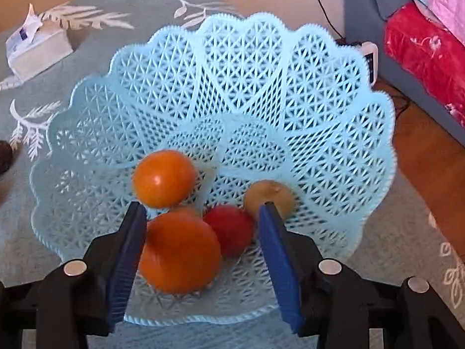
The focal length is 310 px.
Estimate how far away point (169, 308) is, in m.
0.113
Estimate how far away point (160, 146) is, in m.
0.235
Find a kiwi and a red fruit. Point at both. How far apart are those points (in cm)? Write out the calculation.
Kiwi: pixel (262, 192), depth ≈ 15.9 cm
Red fruit: pixel (232, 224), depth ≈ 15.1 cm
Gap in the image plane ≈ 2.2 cm
Depth gap = 15.9 - 15.1 = 0.8 cm
Total distance = √(gap in the image plane² + depth gap²) = √(2.2² + 0.8²) = 2.3 cm
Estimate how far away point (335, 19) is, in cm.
142.2
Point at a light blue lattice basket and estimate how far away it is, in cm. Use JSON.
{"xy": [256, 98], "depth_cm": 23.1}
